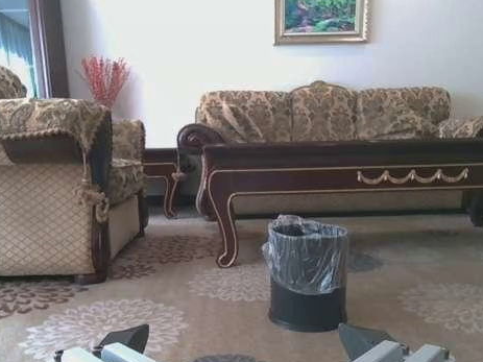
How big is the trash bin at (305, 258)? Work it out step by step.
Physical size ~ 32.6 cm
Edge pixels: (305, 219), (305, 331)
Size in pixels = 331 - 219 = 112 px
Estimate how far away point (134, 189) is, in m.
1.955
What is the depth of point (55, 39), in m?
3.264
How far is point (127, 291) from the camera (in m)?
1.454
